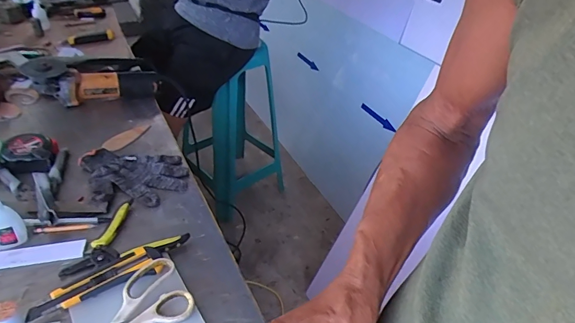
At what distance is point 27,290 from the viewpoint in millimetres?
529

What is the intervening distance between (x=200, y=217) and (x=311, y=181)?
1328 millimetres

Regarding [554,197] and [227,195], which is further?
[227,195]

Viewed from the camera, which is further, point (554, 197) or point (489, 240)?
point (489, 240)

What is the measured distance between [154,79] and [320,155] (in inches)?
44.69

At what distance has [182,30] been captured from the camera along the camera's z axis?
1.269m

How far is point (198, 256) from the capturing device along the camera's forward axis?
0.597 meters

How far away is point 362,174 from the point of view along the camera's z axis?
2014 millimetres

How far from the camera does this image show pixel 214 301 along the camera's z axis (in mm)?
535

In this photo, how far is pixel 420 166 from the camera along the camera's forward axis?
37.9cm

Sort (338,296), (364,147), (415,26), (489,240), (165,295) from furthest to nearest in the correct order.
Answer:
1. (364,147)
2. (415,26)
3. (165,295)
4. (338,296)
5. (489,240)

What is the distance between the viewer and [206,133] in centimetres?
189.0

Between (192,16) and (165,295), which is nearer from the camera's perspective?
(165,295)

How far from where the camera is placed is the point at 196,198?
698 millimetres

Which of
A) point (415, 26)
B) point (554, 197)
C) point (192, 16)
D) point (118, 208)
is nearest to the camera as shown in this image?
point (554, 197)

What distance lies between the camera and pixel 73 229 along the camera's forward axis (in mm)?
611

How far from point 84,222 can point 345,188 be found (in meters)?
1.500

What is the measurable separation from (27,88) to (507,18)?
39.82 inches

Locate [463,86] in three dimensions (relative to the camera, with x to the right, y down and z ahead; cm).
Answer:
(15.1, -6.4, 34.3)

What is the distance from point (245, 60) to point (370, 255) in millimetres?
1164

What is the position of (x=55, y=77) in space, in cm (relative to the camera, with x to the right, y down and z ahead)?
(-48.7, -17.7, 83.9)

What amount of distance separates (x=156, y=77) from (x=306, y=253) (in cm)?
90.3

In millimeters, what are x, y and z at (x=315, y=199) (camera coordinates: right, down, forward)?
(134, 178, 1881)
